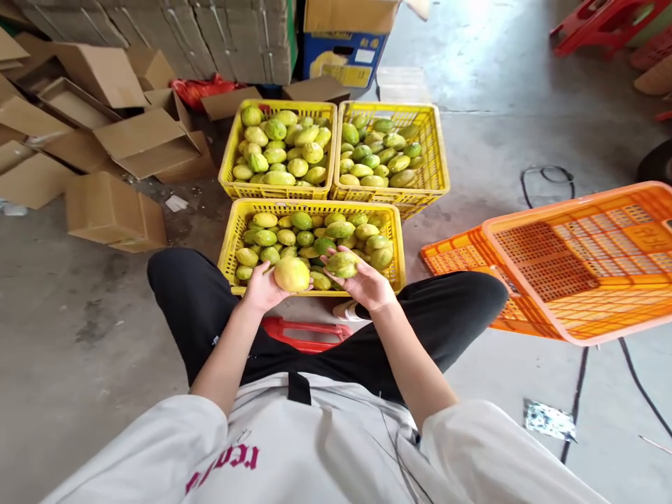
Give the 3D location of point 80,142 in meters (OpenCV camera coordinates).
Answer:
(-1.027, -0.585, 0.714)

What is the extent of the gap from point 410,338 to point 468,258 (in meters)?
0.488

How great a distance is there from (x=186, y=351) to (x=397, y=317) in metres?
0.364

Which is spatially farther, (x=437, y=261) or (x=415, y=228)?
(x=415, y=228)

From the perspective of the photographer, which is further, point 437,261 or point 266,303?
point 437,261

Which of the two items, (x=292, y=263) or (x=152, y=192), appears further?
(x=152, y=192)

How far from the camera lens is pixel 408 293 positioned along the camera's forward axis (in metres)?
0.510

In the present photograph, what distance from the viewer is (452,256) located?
2.575 feet

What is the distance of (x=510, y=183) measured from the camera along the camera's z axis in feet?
3.777

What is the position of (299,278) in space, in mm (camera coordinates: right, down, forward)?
(-65, 60, 365)

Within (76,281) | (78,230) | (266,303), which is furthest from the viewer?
(76,281)

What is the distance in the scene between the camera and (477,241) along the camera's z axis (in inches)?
26.21

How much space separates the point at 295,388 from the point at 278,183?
63.9 centimetres

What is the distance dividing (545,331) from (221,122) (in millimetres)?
1478

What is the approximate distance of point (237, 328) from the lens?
1.072 feet

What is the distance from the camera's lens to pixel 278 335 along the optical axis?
0.561 metres

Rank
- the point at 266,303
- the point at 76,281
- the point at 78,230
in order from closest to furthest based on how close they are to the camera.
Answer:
the point at 266,303, the point at 78,230, the point at 76,281

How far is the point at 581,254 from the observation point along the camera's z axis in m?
1.063

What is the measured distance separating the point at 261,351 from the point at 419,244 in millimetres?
774

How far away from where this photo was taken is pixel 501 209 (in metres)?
1.066

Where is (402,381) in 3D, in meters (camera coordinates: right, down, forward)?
(0.093, 0.250, 0.337)

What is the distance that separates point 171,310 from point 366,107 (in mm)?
1019

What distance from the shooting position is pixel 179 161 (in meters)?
0.754
